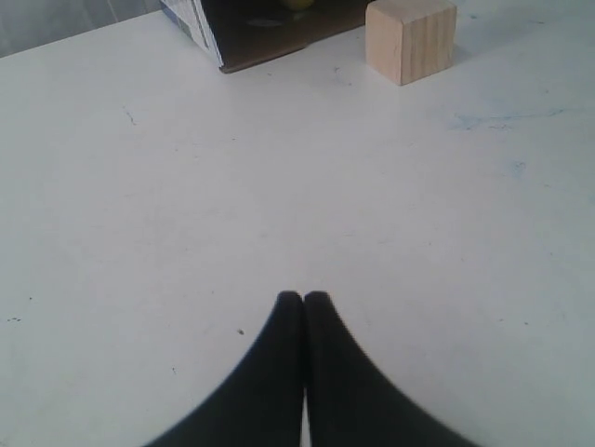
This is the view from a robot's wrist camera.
If you measured from the camera, would the box near column 191, row 21 or the cube near column 411, row 38 be closer?
cube
Tell me the distance from the camera to the spot at column 223, row 420. Use m. Number only.
0.065
hey which is further back, the spot at column 41, row 424 or the spot at column 583, row 172
spot at column 583, row 172
How far off is the box near column 191, row 21 from the cube near column 411, row 38, in m? Number only.
0.240
For the spot at column 295, row 150 and the spot at column 512, row 61, whose distance to the camera is larger?
spot at column 512, row 61
Quick one: depth of the spot at column 591, row 261, in m? Number only.
0.273
how far the spot at column 535, row 133 from the spot at column 41, row 424
Use m. Number only.
0.388
What depth does the camera see the spot at column 535, row 133 at, in m? Number only.
0.371
